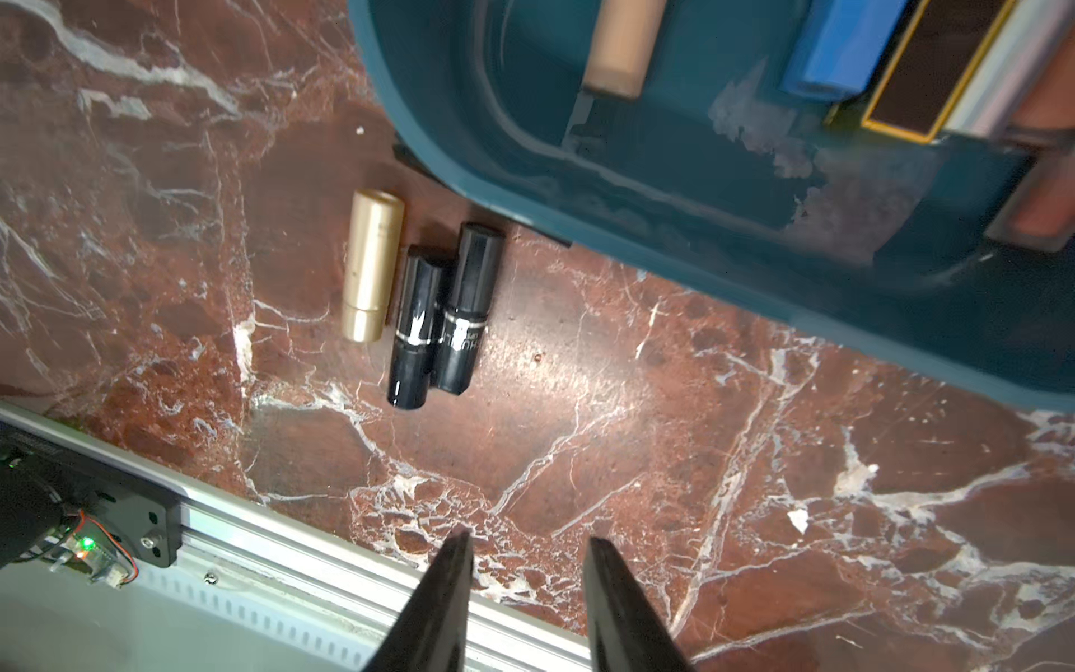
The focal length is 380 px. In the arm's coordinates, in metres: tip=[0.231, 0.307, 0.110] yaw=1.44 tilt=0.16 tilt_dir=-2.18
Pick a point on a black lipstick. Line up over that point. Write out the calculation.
Black lipstick: pixel (468, 302)
Going straight down, the gripper lands at: (559, 363)
Gap right in the picture ≈ -0.040 m
Gap up in the picture ≈ 0.033 m
Picture right, in the arm's axes = (cos(yaw), sin(yaw)) = (cos(1.44), sin(1.44)) = (0.130, 0.991)
Picture up, in the arm's axes = (-sin(yaw), cos(yaw)) = (-0.991, 0.130)
Move = gap right × picture right + gap up × picture up = -0.040 × (0.130, 0.991) + 0.033 × (-0.991, 0.130) = (-0.038, -0.035) m
Target = tip + move = (0.231, 0.307) + (-0.038, -0.035) = (0.193, 0.272) m
Distance to move = √((-0.038)² + (-0.035)²) = 0.052 m
Lined up before the move (within 0.02 m)? 0.052 ≥ 0.02, so no
